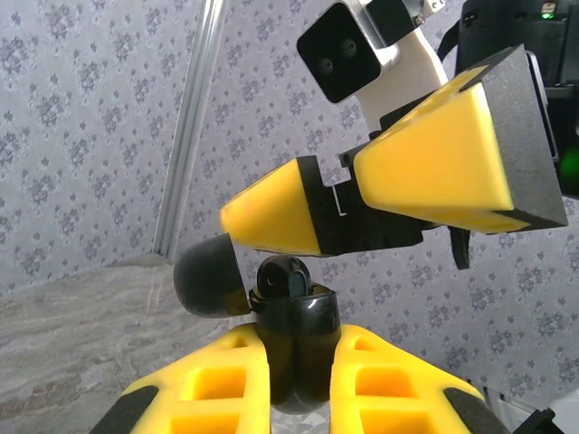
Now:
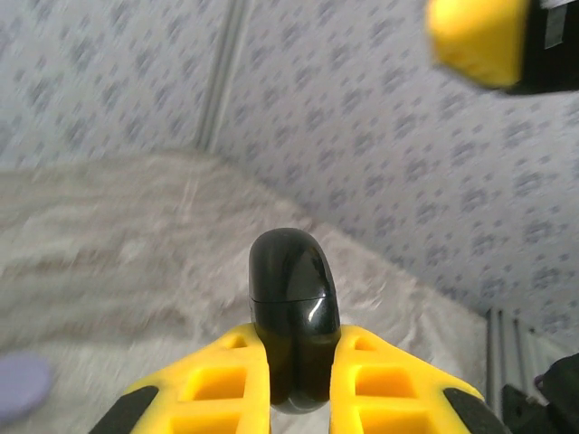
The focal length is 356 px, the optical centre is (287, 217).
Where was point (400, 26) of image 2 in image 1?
[329, 134]
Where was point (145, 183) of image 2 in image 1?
[105, 303]
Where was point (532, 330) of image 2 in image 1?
[502, 395]
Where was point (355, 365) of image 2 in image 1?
on the gripper
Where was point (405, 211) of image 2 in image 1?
[363, 293]
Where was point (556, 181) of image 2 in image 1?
[486, 251]
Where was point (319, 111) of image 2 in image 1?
hidden
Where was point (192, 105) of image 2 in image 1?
[150, 216]
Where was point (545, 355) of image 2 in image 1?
[520, 421]
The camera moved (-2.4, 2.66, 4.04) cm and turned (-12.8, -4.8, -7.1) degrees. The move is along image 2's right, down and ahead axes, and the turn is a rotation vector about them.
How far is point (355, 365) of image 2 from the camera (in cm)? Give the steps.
In image 1: it moves with the camera, so can't triangulate
Depth by eye ≈ 7.0 cm
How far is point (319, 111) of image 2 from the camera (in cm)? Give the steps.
In image 1: hidden, so can't triangulate
Depth by eye ≈ 72.1 cm
